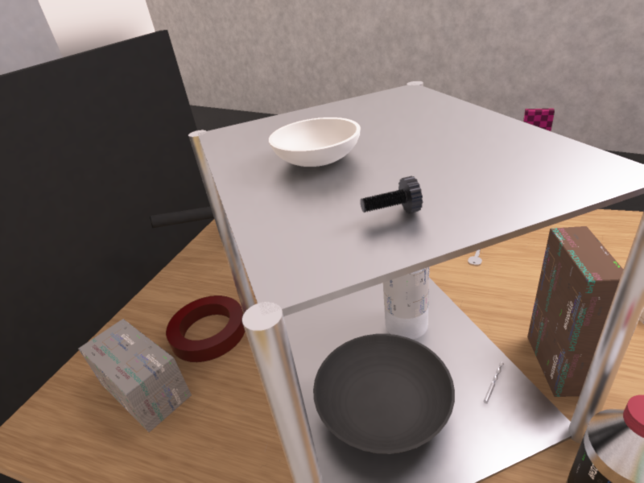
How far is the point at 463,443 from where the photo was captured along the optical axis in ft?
1.470

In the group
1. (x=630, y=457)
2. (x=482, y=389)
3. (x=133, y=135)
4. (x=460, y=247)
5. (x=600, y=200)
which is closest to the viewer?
(x=460, y=247)

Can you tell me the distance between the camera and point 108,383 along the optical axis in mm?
525

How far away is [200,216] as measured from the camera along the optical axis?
747 millimetres

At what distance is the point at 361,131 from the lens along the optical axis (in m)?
0.425

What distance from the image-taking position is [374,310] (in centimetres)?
63.1

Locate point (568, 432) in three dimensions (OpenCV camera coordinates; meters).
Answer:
(0.261, 0.202, 0.443)

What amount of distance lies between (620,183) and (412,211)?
0.141 metres

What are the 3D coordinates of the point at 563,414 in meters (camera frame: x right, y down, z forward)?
(0.269, 0.193, 0.466)

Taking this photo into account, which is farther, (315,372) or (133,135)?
(133,135)

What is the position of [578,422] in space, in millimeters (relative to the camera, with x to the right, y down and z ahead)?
(260, 183, 425)

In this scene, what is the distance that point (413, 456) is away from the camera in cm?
44.3

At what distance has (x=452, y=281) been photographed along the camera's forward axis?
67.1 cm

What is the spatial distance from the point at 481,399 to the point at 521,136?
302 mm

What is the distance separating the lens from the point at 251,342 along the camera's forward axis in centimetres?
21.7

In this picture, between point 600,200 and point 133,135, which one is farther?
point 133,135

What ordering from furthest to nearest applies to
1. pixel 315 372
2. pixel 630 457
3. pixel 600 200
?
pixel 315 372 > pixel 630 457 > pixel 600 200

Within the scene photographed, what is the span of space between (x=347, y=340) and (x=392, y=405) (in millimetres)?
121

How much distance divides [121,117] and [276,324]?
0.748 m

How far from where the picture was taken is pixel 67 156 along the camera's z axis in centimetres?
70.7

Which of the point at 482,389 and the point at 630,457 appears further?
the point at 482,389

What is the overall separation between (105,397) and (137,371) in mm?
114

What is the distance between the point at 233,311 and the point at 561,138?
483mm
